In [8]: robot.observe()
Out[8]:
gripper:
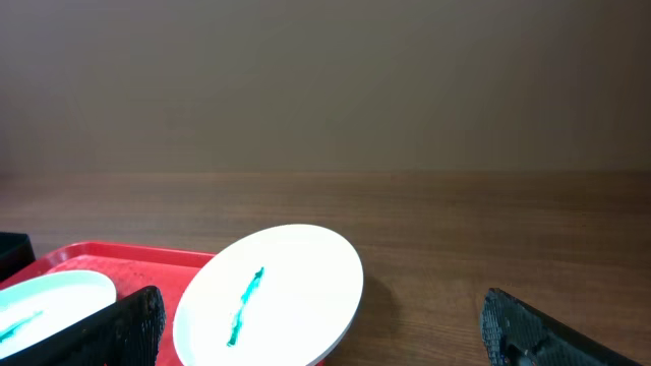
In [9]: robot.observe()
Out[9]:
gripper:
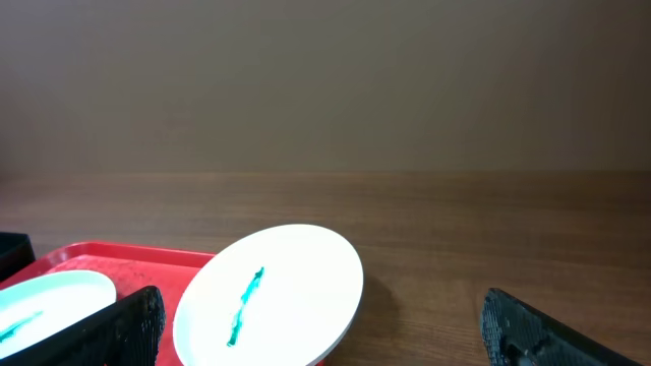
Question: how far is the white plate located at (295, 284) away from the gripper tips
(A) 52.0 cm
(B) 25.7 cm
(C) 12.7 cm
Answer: (B) 25.7 cm

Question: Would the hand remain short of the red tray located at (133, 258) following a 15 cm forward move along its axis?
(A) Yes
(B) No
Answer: (A) Yes

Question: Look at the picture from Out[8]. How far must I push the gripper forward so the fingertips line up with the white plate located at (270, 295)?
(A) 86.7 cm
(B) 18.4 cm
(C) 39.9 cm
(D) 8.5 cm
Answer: (B) 18.4 cm

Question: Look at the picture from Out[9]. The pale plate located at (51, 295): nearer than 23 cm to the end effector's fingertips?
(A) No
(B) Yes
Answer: (A) No

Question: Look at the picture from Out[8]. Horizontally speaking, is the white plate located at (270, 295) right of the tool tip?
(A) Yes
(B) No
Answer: (B) No

